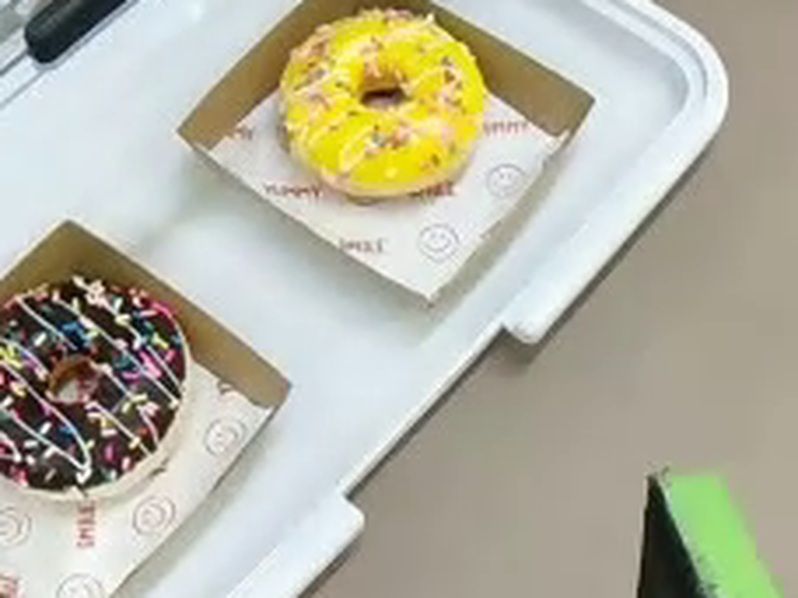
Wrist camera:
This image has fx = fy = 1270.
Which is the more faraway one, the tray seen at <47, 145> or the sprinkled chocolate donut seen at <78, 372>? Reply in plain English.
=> The tray, by depth.
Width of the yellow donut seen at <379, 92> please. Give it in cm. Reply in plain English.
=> Around 9.1 cm across.
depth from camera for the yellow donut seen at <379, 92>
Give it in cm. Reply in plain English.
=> Roughly 59.4 cm.
